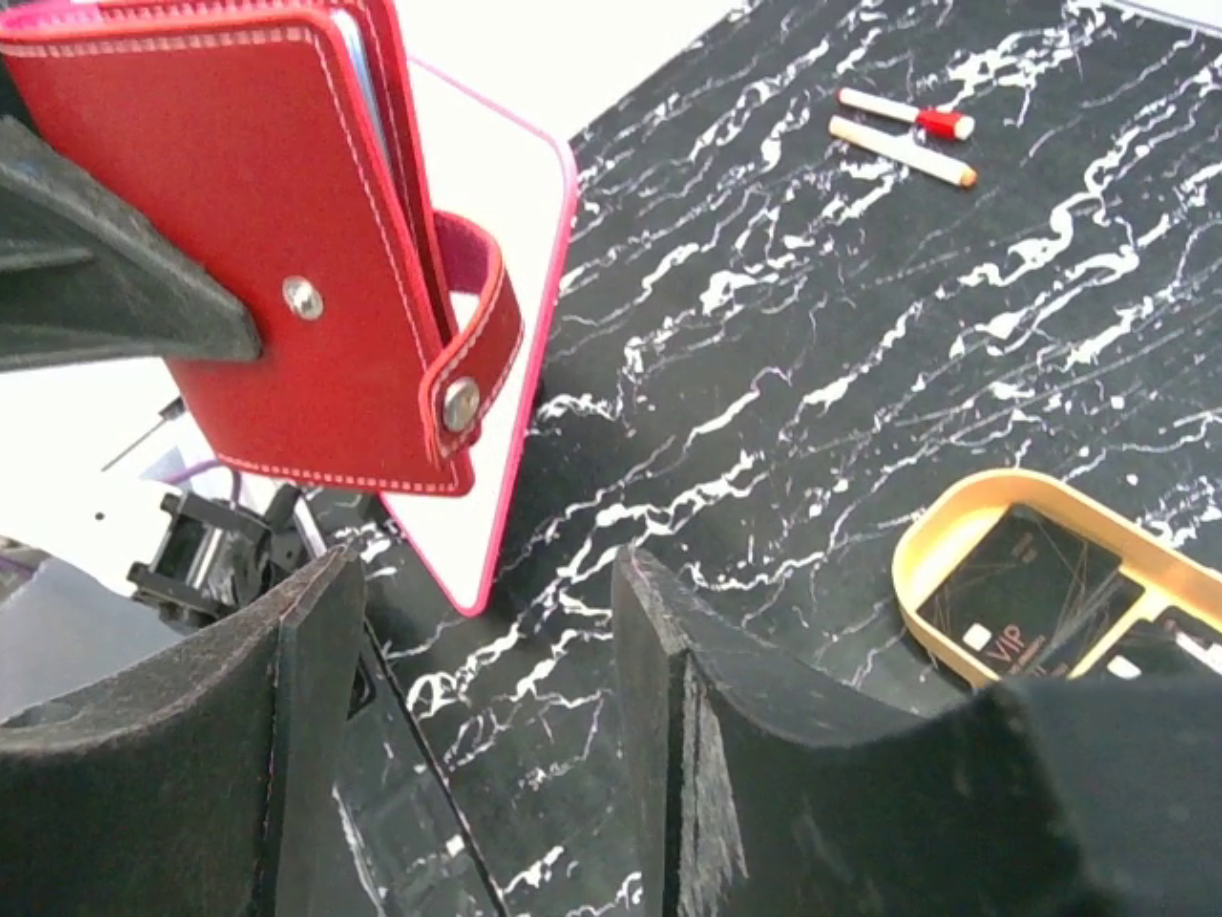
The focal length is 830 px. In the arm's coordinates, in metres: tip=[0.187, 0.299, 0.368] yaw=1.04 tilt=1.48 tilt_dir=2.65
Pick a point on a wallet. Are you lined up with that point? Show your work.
Wallet: at (201, 100)
Where the gripper would land if it went straight down: (795, 860)
Gap right in the picture ≈ -0.018 m
Gap up in the picture ≈ 0.057 m
Picture right, in the arm's axes = (cos(yaw), sin(yaw)) = (cos(1.04), sin(1.04)) = (0.506, 0.862)
Picture up, in the arm's axes = (-sin(yaw), cos(yaw)) = (-0.862, 0.506)
Move = gap right × picture right + gap up × picture up = -0.018 × (0.506, 0.862) + 0.057 × (-0.862, 0.506) = (-0.058, 0.013) m
New position = tip + move = (0.187, 0.299) + (-0.058, 0.013) = (0.129, 0.312) m
Distance to move = √((-0.058)² + 0.013²) = 0.059 m
Lined up (within 0.02 m)? 0.059 ≥ 0.02, so no
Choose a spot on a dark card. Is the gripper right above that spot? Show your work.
Dark card: at (1033, 593)
Where the gripper would land if it went straight down: (795, 860)
Gap right in the picture ≈ 0.142 m
Gap up in the picture ≈ 0.109 m
Picture right, in the arm's axes = (cos(yaw), sin(yaw)) = (cos(1.04), sin(1.04)) = (0.506, 0.862)
Picture up, in the arm's axes = (-sin(yaw), cos(yaw)) = (-0.862, 0.506)
Move = gap right × picture right + gap up × picture up = 0.142 × (0.506, 0.862) + 0.109 × (-0.862, 0.506) = (-0.022, 0.178) m
New position = tip + move = (0.187, 0.299) + (-0.022, 0.178) = (0.165, 0.477) m
Distance to move = √((-0.022)² + 0.178²) = 0.179 m
Lined up (within 0.02 m)? 0.179 ≥ 0.02, so no
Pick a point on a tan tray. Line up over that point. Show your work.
Tan tray: at (1180, 583)
Where the gripper would land if it went straight down: (795, 860)
Gap right in the picture ≈ 0.204 m
Gap up in the picture ≈ 0.103 m
Picture right, in the arm's axes = (cos(yaw), sin(yaw)) = (cos(1.04), sin(1.04)) = (0.506, 0.862)
Picture up, in the arm's axes = (-sin(yaw), cos(yaw)) = (-0.862, 0.506)
Move = gap right × picture right + gap up × picture up = 0.204 × (0.506, 0.862) + 0.103 × (-0.862, 0.506) = (0.014, 0.228) m
New position = tip + move = (0.187, 0.299) + (0.014, 0.228) = (0.201, 0.527) m
Distance to move = √(0.014² + 0.228²) = 0.228 m
Lined up to begin with (within 0.02 m)? 0.228 ≥ 0.02, so no
